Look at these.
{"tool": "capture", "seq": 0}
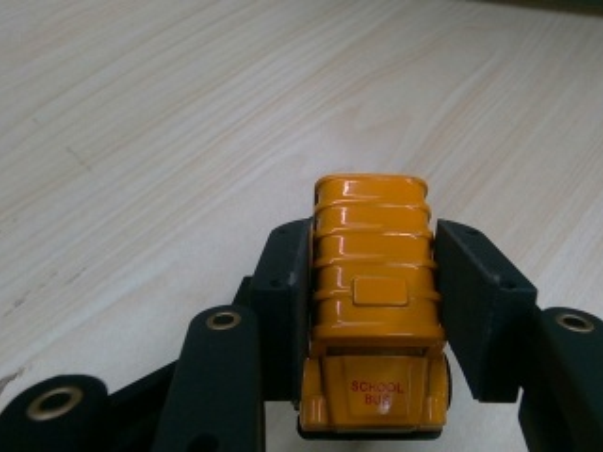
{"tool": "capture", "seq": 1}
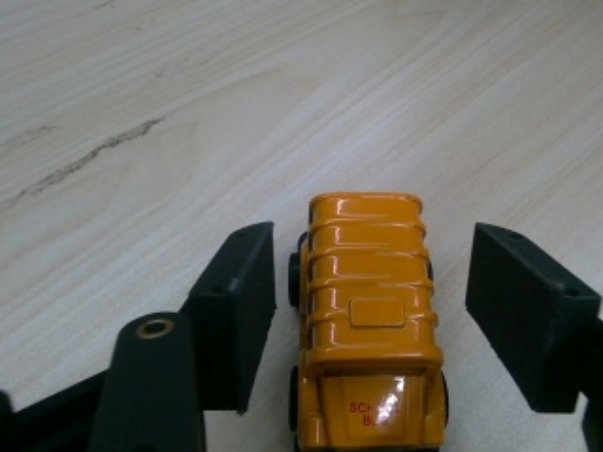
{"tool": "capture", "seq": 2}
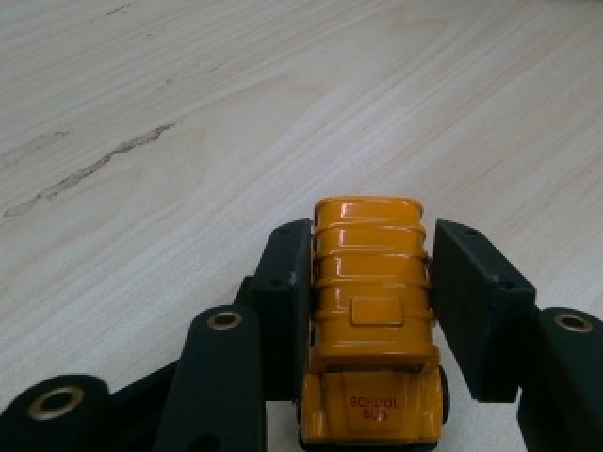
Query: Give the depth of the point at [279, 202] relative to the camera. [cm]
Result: around 15.2cm
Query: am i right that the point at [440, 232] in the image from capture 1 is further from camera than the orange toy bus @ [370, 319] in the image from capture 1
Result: yes
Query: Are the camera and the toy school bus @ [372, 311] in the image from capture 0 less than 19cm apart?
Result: yes
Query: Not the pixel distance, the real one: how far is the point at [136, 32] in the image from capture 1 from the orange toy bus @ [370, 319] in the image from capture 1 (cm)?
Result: around 17.9cm
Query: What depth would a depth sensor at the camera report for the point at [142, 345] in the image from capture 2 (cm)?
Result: around 13.0cm
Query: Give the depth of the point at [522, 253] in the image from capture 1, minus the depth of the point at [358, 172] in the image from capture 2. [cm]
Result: -8.1cm
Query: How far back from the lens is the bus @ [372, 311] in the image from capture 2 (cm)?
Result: around 8.7cm
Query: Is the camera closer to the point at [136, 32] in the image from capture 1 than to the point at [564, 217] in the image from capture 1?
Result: no
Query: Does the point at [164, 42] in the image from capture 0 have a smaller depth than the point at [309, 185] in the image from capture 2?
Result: no
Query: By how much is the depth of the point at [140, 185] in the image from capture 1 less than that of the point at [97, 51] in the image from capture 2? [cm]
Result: 4.0cm
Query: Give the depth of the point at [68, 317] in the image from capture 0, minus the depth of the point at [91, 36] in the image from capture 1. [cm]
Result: -3.8cm
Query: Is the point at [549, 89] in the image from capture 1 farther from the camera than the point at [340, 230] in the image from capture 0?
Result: yes
